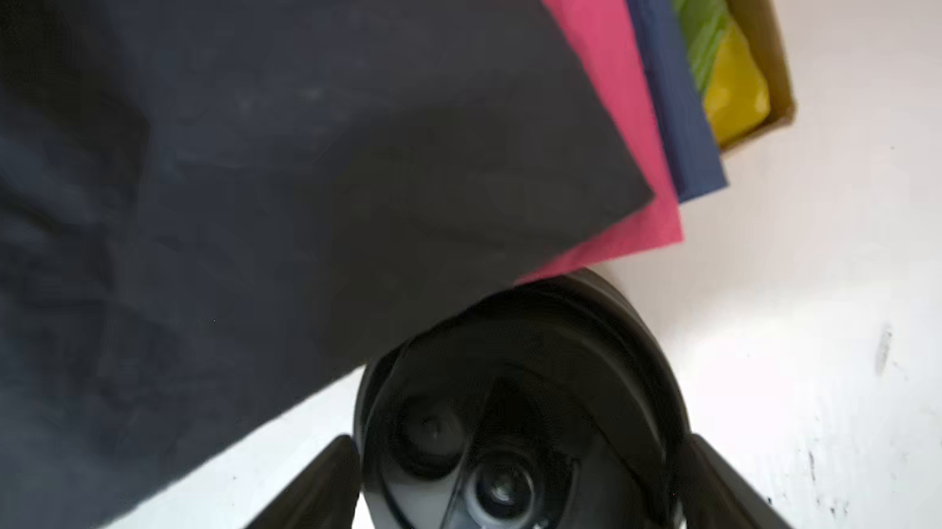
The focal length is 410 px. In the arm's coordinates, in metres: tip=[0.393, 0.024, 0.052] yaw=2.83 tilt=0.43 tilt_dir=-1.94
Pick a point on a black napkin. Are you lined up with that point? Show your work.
Black napkin: at (240, 126)
Where the gripper would land: (514, 458)
Error right in the picture ~ -0.045 m
Error up in the picture ~ 0.067 m
Picture right, in the arm's axes = (cos(yaw), sin(yaw)) = (cos(2.83), sin(2.83)) = (-0.952, 0.307)
Picture up, in the arm's axes = (-sin(yaw), cos(yaw)) = (-0.307, -0.952)
Move = error right * picture right + error up * picture up = -0.045 * (-0.952, 0.307) + 0.067 * (-0.307, -0.952) = (0.022, -0.078) m
Goal = tip + move = (0.393, 0.024) + (0.022, -0.078) = (0.415, -0.054) m
Distance to move = sqrt(0.022**2 + (-0.078)**2) = 0.081 m
Lined up (within 0.02 m)? 0.081 >= 0.02, so no
